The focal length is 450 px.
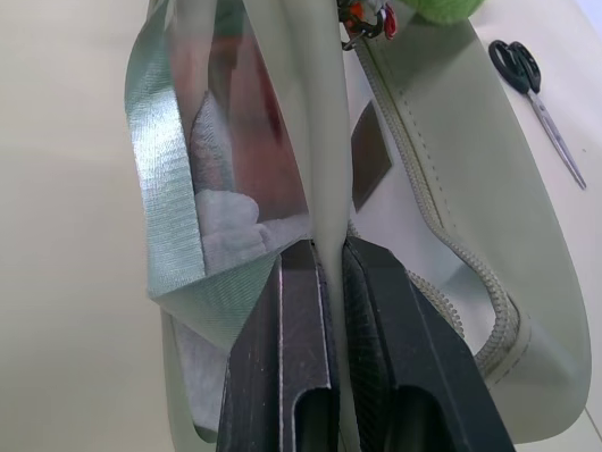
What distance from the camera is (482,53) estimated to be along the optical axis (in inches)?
5.44

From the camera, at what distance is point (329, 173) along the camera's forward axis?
0.299 ft

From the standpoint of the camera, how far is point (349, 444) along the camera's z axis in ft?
0.246

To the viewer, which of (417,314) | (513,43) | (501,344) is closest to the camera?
(417,314)

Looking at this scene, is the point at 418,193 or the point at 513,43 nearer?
the point at 418,193

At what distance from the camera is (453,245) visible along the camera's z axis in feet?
0.395

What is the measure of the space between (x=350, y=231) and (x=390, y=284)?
0.080 ft

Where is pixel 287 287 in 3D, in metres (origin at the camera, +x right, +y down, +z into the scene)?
(-0.002, 0.010, 0.073)

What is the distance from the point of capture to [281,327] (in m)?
0.066

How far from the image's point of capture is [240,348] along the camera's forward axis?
0.066m

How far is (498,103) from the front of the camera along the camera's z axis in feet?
0.437

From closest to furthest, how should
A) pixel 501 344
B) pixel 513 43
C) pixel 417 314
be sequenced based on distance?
pixel 417 314, pixel 501 344, pixel 513 43

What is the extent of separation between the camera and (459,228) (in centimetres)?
11.9

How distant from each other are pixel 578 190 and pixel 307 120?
40.7 cm

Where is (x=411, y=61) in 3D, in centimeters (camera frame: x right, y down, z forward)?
(3.2, -4.8, 13.2)

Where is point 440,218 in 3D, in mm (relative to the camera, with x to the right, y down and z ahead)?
(36, -2, 120)

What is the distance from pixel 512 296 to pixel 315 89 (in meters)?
0.067

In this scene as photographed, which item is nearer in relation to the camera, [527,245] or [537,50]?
[527,245]

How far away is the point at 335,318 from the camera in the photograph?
8.1cm

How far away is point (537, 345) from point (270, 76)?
0.281ft

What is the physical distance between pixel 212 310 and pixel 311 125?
0.187ft

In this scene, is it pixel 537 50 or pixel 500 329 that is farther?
pixel 537 50

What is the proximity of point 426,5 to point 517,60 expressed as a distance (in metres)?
0.402
